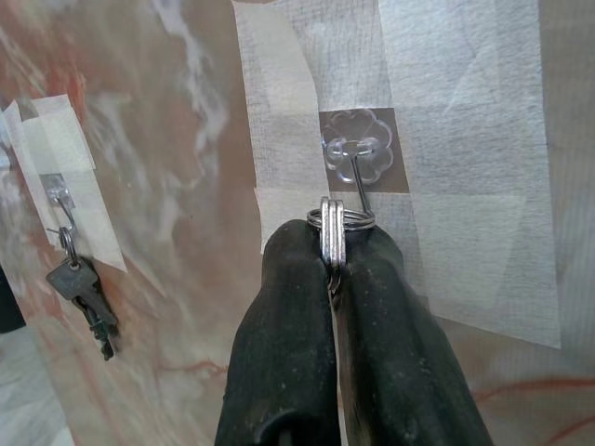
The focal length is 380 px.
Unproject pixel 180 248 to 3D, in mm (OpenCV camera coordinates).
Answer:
(-59, 13, 185)

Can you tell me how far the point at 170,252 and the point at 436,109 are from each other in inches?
5.80

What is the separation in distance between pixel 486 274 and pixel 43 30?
0.769ft

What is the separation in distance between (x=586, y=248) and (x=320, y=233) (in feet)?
0.213

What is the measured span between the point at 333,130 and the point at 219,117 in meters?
0.049

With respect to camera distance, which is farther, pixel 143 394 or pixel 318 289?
pixel 143 394

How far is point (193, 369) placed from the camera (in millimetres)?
221

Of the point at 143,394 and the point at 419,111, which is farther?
the point at 143,394

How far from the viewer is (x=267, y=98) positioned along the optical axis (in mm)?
126

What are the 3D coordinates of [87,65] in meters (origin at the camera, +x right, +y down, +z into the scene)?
(-0.103, -0.077, 0.178)

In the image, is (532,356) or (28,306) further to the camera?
(28,306)

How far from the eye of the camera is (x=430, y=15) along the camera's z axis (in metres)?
0.090

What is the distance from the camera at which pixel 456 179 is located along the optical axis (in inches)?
3.95

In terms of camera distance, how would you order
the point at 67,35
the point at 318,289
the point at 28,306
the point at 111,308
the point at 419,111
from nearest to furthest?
the point at 318,289, the point at 419,111, the point at 67,35, the point at 111,308, the point at 28,306

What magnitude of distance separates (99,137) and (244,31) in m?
0.114

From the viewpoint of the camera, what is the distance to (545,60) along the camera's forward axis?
0.081 metres

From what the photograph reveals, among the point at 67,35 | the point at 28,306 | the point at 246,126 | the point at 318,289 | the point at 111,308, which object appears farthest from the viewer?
the point at 28,306

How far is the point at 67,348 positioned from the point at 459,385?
387 mm

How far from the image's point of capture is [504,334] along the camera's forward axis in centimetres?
10.8

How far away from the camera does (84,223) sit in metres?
0.237

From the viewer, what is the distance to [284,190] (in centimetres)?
13.6

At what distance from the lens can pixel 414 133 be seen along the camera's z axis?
0.337ft

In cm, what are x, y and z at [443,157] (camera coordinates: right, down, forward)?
(3.9, -1.8, 10.0)
